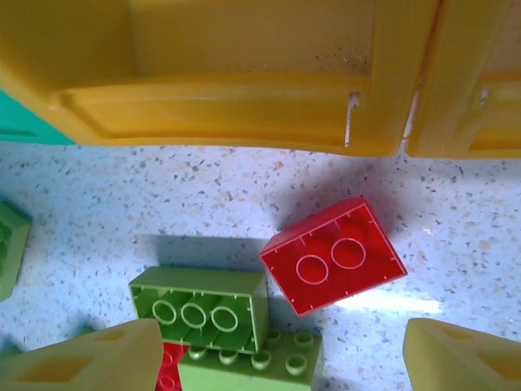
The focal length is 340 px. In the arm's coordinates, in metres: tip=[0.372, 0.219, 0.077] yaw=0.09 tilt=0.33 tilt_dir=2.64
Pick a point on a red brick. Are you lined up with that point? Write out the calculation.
Red brick: at (332, 256)
Spot straight below the gripper: (311, 268)
Gap right in the image ≈ 0.009 m
Gap up in the image ≈ 0.006 m
Image right, in the arm's axes = (cos(yaw), sin(yaw)) = (cos(0.09), sin(0.09)) = (0.996, 0.090)
Image up, in the arm's axes = (-sin(yaw), cos(yaw)) = (-0.090, 0.996)
Move = gap right × image right + gap up × image up = 0.009 × (0.996, 0.090) + 0.006 × (-0.090, 0.996) = (0.008, 0.007) m
New position = tip + move = (0.372, 0.219) + (0.008, 0.007) = (0.380, 0.226) m
Length of the move = √(0.008² + 0.007²) = 0.011 m
Lined up (within 0.02 m)? 0.011 < 0.02, so yes
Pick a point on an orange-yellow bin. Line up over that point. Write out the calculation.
Orange-yellow bin: at (232, 103)
Spot straight below the gripper: (311, 268)
Gap right in the image ≈ -0.021 m
Gap up in the image ≈ 0.062 m
Image right, in the arm's axes = (cos(yaw), sin(yaw)) = (cos(0.09), sin(0.09)) = (0.996, 0.090)
Image up, in the arm's axes = (-sin(yaw), cos(yaw)) = (-0.090, 0.996)
Move = gap right × image right + gap up × image up = -0.021 × (0.996, 0.090) + 0.062 × (-0.090, 0.996) = (-0.026, 0.060) m
New position = tip + move = (0.372, 0.219) + (-0.026, 0.060) = (0.346, 0.279) m
Length of the move = √((-0.026)² + 0.060²) = 0.065 m
Lined up already (within 0.02 m)? 0.065 ≥ 0.02, so no
